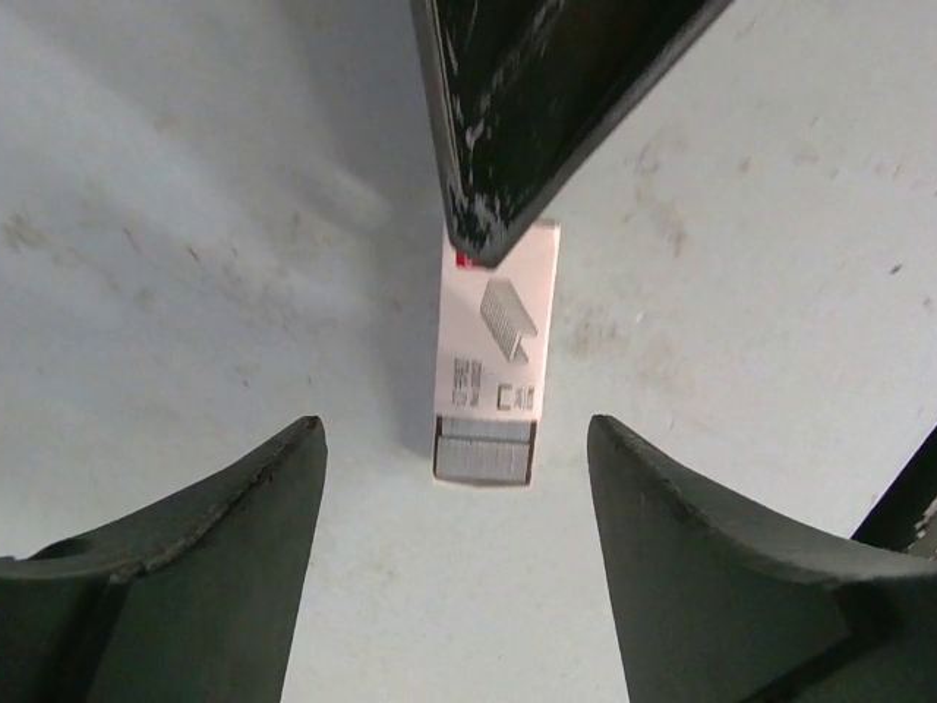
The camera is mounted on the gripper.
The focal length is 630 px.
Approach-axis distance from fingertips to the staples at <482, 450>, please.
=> roughly 12mm
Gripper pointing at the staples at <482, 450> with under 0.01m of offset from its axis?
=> no
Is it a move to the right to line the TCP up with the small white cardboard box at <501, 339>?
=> yes
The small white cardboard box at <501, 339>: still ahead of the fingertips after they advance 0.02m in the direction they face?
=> yes
